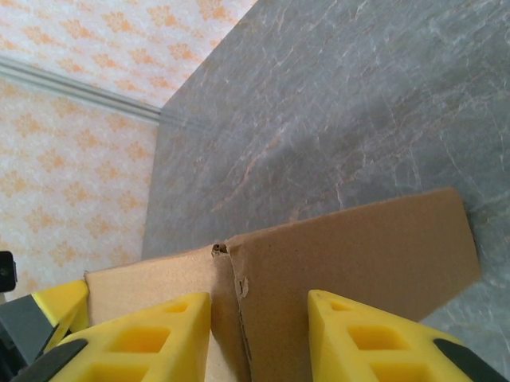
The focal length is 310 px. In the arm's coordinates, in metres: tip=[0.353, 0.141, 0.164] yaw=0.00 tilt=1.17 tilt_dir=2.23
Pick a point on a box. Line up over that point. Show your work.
Box: pixel (255, 318)
Spot straight below the gripper: (259, 305)
Error right in the image ≈ 0.003 m
Error up in the image ≈ -0.003 m
Image right, in the arm's axes = (cos(yaw), sin(yaw)) = (cos(0.00), sin(0.00)) = (1.000, 0.000)
Image up, in the arm's axes = (-sin(yaw), cos(yaw)) = (0.000, 1.000)
Move = error right * image right + error up * image up = 0.003 * (1.000, 0.000) + (-0.003) * (0.000, 1.000) = (0.003, -0.003) m
Goal = tip + move = (0.353, 0.141) + (0.003, -0.003) = (0.356, 0.138) m
Distance to move = sqrt(0.003^2 + (-0.003)^2) = 0.004 m
Already lined up (within 0.02 m)? 0.004 < 0.02, so yes
